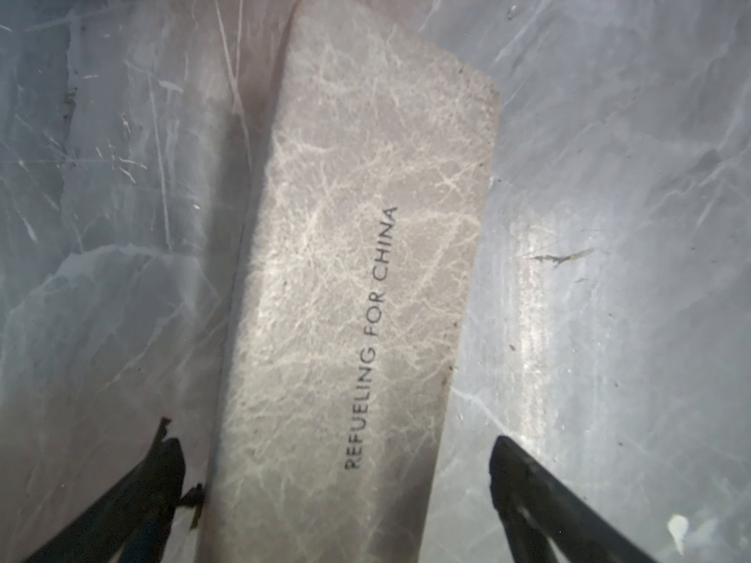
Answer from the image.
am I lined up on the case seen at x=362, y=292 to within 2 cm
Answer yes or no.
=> No.
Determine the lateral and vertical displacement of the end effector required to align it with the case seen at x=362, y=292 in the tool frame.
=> Right 0.6 cm and up 4.6 cm.
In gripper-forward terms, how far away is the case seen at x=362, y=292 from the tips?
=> 1.2 cm.
